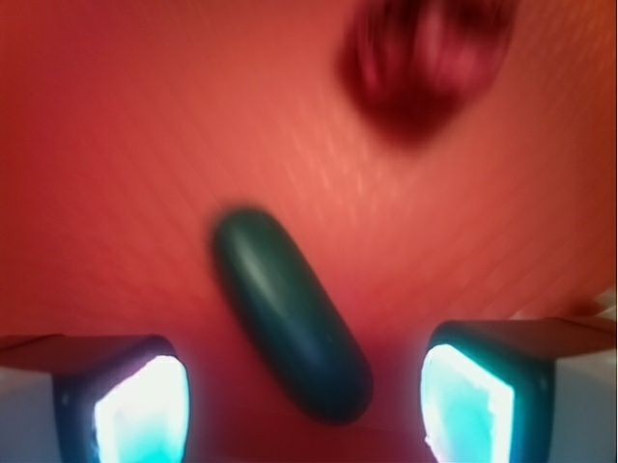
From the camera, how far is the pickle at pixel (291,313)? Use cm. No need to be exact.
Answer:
approx. 9 cm
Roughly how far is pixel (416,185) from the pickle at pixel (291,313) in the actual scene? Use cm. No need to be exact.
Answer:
approx. 6 cm
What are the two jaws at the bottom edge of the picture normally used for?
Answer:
They are normally used for gripping and picking up objects.
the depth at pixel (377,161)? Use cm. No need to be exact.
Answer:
approx. 11 cm
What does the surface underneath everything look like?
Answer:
It is a reddish surface with faint diagonal streaks of texture.
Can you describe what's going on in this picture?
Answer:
A smooth, dark green object shaped like a pickle or cucumber lies on a red surface, near two gripper fingers with bright cyan-white patches at the bottom corners. A blurry, shiny dark red object is at the top, towards the right. The whole picture has a strong red tint and is somewhat out of focus.
